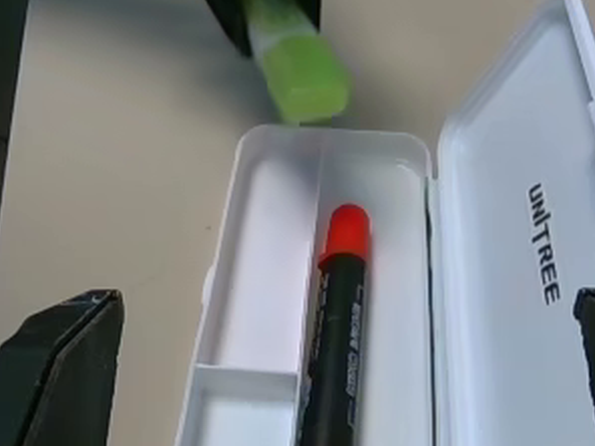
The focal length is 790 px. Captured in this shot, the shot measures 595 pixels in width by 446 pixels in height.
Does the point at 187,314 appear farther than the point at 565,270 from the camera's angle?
Yes

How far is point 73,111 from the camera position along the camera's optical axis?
38.5 cm

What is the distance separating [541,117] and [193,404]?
0.527ft

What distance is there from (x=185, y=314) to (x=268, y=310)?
0.104 ft

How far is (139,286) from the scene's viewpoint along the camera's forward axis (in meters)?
0.311

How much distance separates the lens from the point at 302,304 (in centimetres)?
30.2

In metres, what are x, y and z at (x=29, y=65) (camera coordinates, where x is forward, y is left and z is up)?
(0.410, 0.138, 0.080)

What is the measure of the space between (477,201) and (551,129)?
1.74 inches

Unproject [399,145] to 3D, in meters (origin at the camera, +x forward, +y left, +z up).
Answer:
(0.356, -0.045, 0.034)

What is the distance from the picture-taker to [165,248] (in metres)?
0.325

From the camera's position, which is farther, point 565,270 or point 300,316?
point 300,316

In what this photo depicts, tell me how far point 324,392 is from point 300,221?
94 millimetres

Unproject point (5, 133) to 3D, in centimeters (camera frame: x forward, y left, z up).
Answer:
(160.2, 59.0, 17.9)

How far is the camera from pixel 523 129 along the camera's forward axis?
0.298 metres

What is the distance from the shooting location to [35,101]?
38.9 cm

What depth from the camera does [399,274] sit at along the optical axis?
0.313 meters

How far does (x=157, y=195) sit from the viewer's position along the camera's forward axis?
1.135ft

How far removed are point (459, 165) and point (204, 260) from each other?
0.113 metres

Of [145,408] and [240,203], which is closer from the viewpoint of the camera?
[145,408]

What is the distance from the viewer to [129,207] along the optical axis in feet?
1.118

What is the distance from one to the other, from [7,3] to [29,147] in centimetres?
176.1
